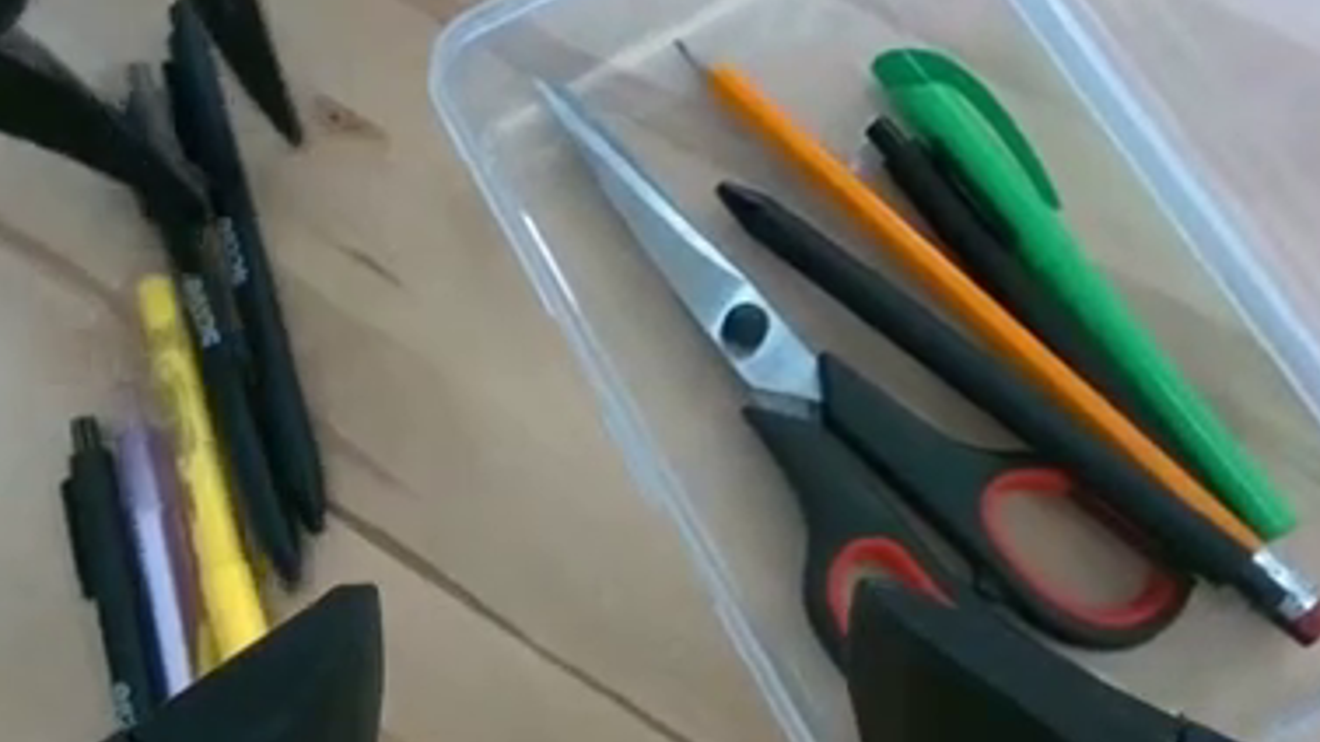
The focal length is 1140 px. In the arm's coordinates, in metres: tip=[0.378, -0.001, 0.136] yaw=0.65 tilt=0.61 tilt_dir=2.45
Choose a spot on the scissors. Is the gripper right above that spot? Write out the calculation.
Scissors: pixel (863, 456)
Spot straight below the gripper: (688, 695)
Offset right in the picture ≈ 0.040 m
Offset up in the picture ≈ 0.050 m
Picture right, in the arm's axes = (cos(yaw), sin(yaw)) = (cos(0.65), sin(0.65)) = (0.796, 0.605)
Picture up, in the arm's axes = (-sin(yaw), cos(yaw)) = (-0.605, 0.796)
Move = offset right × picture right + offset up × picture up = 0.040 × (0.796, 0.605) + 0.050 × (-0.605, 0.796) = (0.002, 0.064) m
Goal = tip + move = (0.378, -0.001) + (0.002, 0.064) = (0.380, 0.063) m
Length of the move = √(0.002² + 0.064²) = 0.064 m
Lined up (within 0.02 m)? 0.064 ≥ 0.02, so no
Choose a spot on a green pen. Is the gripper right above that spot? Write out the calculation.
Green pen: pixel (947, 106)
Spot straight below the gripper: (688, 695)
Offset right in the picture ≈ 0.064 m
Offset up in the picture ≈ 0.132 m
Picture right, in the arm's axes = (cos(yaw), sin(yaw)) = (cos(0.65), sin(0.65)) = (0.796, 0.605)
Picture up, in the arm's axes = (-sin(yaw), cos(yaw)) = (-0.605, 0.796)
Move = offset right × picture right + offset up × picture up = 0.064 × (0.796, 0.605) + 0.132 × (-0.605, 0.796) = (-0.029, 0.144) m
Goal = tip + move = (0.378, -0.001) + (-0.029, 0.144) = (0.349, 0.143) m
Length of the move = √((-0.029)² + 0.144²) = 0.147 m
Lined up (within 0.02 m)? 0.147 ≥ 0.02, so no
